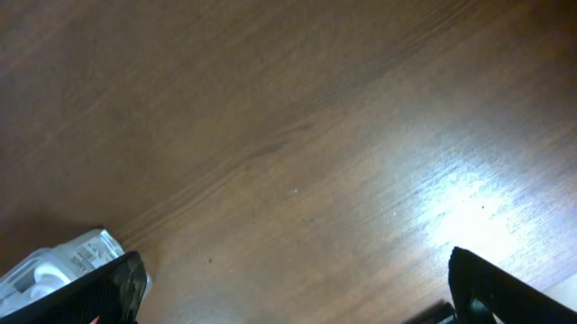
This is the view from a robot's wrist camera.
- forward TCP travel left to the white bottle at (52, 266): 15.4 centimetres.
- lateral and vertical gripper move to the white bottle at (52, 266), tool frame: Left 24.3 centimetres, then down 15.4 centimetres.
